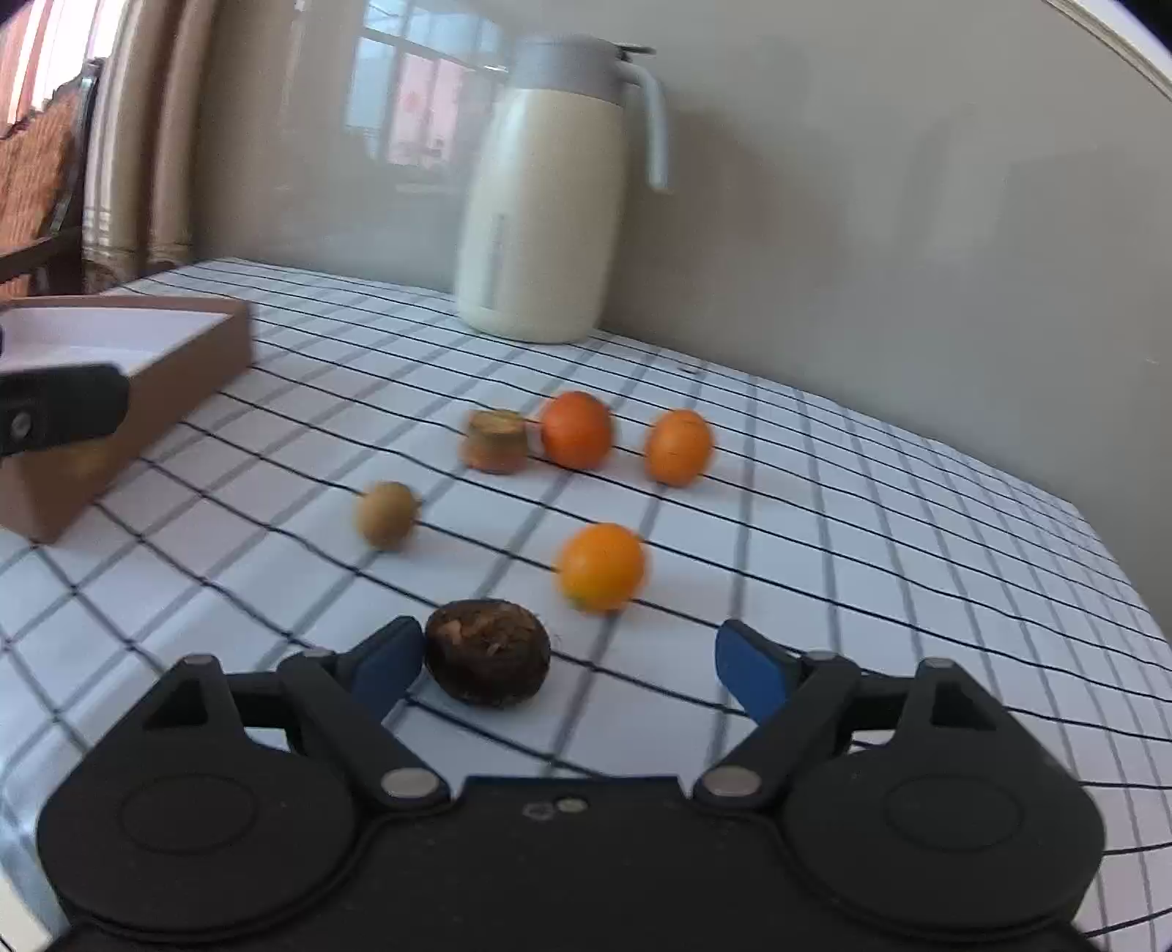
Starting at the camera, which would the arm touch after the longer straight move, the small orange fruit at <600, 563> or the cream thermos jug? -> The cream thermos jug
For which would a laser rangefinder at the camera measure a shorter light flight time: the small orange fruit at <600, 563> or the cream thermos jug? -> The small orange fruit
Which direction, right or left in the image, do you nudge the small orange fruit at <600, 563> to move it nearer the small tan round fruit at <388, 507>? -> Left
